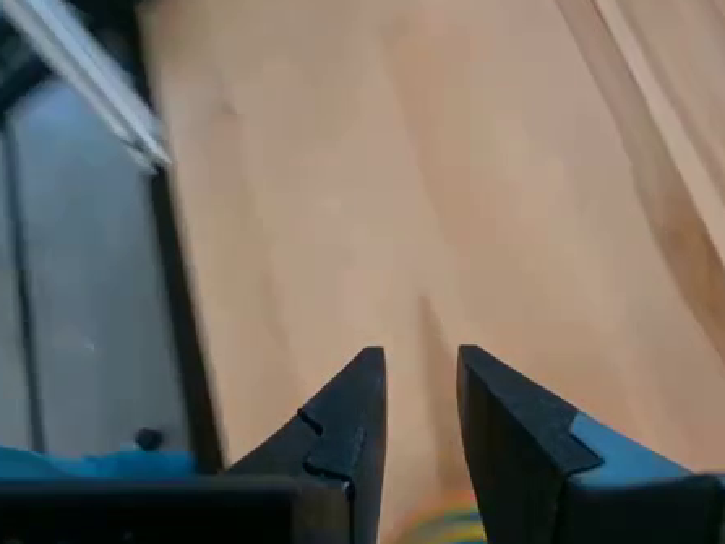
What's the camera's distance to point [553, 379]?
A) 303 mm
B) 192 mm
B
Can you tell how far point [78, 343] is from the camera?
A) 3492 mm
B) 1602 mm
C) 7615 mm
B
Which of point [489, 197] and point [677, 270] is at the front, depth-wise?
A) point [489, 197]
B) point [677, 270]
B
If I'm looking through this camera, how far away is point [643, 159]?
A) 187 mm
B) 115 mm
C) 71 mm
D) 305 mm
A
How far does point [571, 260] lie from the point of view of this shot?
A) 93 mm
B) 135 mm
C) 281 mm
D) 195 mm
D
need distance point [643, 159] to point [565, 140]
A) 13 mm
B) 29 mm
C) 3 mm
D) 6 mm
B
